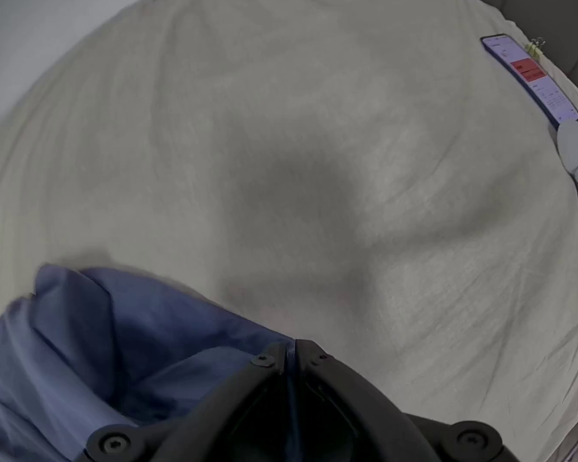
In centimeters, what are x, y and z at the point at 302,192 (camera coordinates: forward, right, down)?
(15.4, 0.9, -2.4)

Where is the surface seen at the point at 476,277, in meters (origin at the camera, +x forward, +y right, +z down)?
(0.125, 0.119, 0.029)

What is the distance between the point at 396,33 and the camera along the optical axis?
0.641 feet

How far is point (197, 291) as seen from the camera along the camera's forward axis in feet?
0.468

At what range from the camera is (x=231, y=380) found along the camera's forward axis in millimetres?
72

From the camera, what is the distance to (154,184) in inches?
6.64

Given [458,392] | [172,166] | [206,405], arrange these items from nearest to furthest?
1. [206,405]
2. [458,392]
3. [172,166]

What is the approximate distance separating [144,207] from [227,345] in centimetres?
11.6

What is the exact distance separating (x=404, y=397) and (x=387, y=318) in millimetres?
51

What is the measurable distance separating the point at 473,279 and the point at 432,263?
0.106 feet

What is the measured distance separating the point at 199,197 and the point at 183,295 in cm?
6.6

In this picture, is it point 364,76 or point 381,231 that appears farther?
point 364,76

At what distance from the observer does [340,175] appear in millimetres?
154

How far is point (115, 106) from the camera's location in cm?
20.9

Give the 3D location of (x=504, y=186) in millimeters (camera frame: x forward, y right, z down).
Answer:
(139, 165, -36)

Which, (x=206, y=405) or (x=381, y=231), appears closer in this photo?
(x=206, y=405)

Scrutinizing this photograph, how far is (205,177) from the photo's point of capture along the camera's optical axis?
165 millimetres

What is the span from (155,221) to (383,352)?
0.562 feet

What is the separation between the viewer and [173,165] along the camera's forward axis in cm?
17.1

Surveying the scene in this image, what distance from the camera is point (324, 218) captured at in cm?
14.7

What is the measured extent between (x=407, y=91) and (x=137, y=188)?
0.765ft

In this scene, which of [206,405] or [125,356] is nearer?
[206,405]

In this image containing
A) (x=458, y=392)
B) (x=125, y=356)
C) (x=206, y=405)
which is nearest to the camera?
(x=206, y=405)
